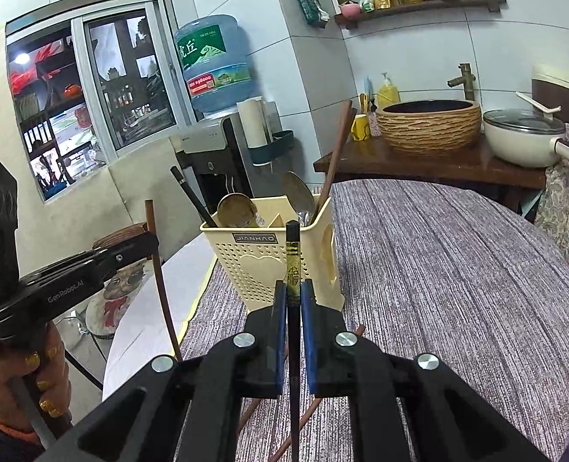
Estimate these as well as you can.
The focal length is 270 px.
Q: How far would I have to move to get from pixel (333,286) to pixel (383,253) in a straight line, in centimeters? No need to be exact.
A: 14 centimeters.
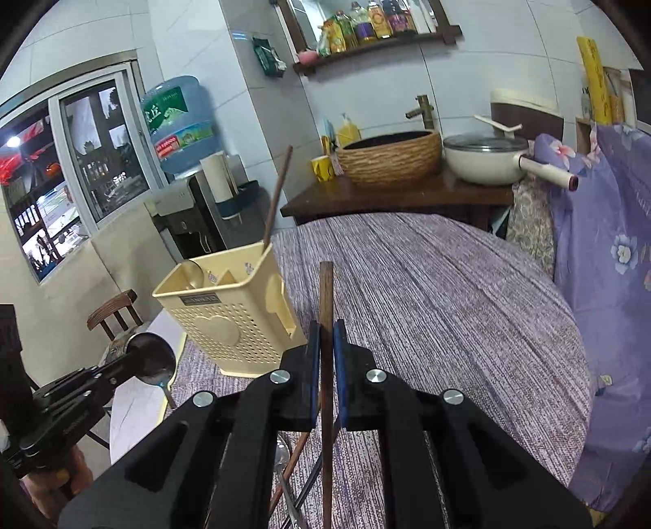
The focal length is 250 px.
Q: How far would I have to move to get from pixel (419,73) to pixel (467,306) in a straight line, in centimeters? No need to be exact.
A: 99 centimeters.
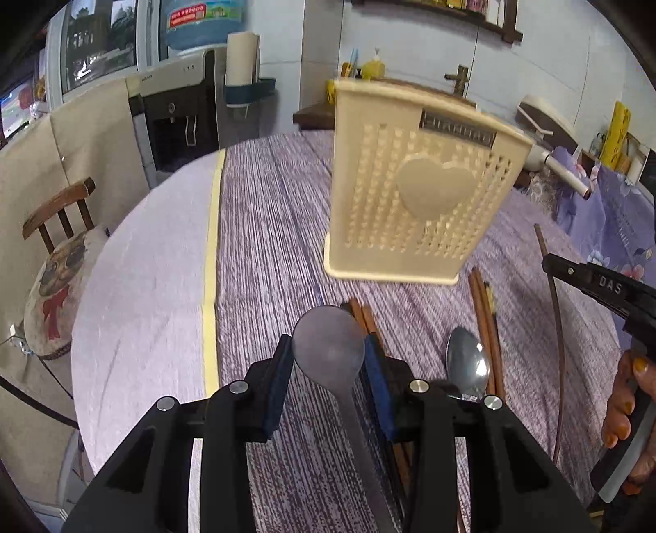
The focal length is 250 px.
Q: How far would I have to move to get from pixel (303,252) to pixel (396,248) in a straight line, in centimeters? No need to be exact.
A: 9 centimeters.
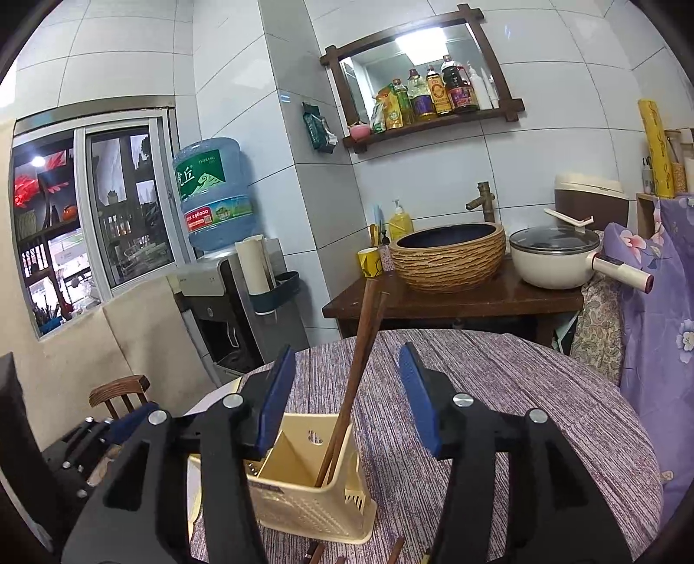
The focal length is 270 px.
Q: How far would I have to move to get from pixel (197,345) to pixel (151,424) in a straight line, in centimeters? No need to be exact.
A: 107 centimeters.
